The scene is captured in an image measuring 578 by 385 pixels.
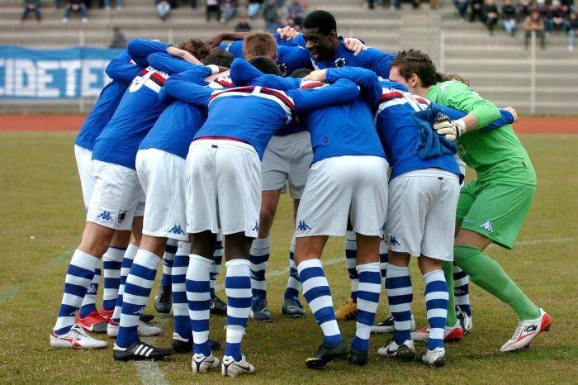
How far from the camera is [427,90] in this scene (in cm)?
702

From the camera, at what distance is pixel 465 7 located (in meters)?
34.2

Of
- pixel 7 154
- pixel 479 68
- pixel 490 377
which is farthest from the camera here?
pixel 479 68

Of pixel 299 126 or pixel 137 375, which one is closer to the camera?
pixel 137 375

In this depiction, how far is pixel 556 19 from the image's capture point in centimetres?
3300

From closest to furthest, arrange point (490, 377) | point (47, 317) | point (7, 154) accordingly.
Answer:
point (490, 377)
point (47, 317)
point (7, 154)

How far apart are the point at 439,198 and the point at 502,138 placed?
989 mm

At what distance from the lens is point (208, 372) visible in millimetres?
6043

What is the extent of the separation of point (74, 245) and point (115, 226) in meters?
4.28

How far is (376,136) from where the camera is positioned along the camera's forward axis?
6.38 metres

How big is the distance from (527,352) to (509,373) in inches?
25.9

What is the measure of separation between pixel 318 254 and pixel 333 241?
5.00m

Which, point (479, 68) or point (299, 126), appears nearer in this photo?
point (299, 126)

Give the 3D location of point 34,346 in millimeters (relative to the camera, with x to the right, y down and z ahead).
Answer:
(-1928, 1166, 6660)

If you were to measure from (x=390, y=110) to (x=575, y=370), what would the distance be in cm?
225

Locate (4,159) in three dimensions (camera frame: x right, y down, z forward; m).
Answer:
(-6.25, -0.74, 19.34)

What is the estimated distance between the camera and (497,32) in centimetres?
3375

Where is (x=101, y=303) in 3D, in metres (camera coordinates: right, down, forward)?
(-1.77, 1.05, 8.29)

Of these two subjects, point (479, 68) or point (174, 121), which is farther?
point (479, 68)

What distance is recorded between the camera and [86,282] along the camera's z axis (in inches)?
266

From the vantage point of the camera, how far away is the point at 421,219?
6348mm

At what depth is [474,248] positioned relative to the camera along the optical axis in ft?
22.0

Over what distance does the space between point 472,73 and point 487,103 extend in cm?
2665
